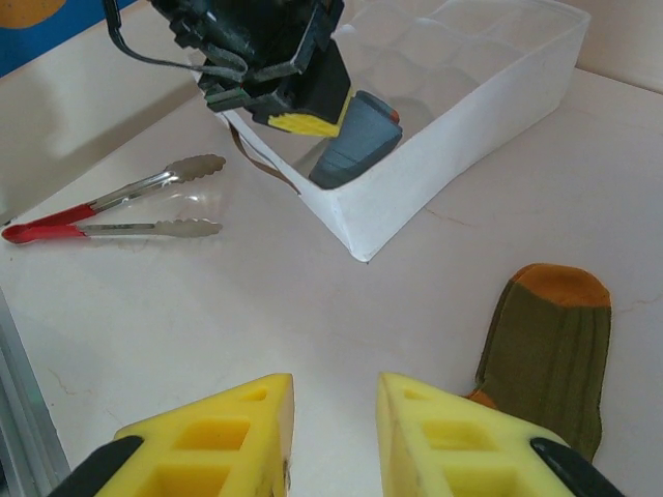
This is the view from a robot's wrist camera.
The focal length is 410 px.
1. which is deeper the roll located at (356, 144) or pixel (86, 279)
pixel (86, 279)
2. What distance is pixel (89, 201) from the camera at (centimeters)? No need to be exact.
55
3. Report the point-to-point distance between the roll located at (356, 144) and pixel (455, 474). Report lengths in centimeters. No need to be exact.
31
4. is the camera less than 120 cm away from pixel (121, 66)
yes
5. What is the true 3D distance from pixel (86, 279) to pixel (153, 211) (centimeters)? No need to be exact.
11
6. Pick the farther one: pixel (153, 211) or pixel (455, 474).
pixel (153, 211)
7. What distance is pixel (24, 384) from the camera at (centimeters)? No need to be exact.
41
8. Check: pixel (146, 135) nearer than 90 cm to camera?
yes
